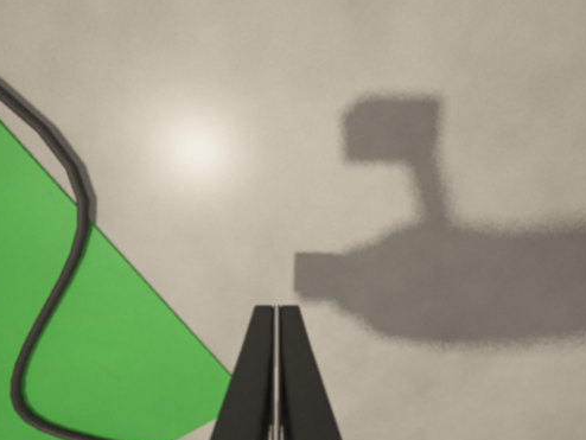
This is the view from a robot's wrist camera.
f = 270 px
Query: Need to know how much deeper the point at x=483, y=375 is than the point at x=132, y=305.
Result: 0.023 m.
Query: What is the depth value of the point at x=323, y=25?
Result: 0.109 m.
Query: which one is more distant the point at x=382, y=382 or the point at x=376, y=225
Result: The point at x=382, y=382.
Query: Is the point at x=13, y=214 or the point at x=437, y=427 the nearer one?
Result: The point at x=13, y=214.
Query: Estimate the real-world distance between the point at x=382, y=382 and the point at x=13, y=214.
Result: 0.214 m.
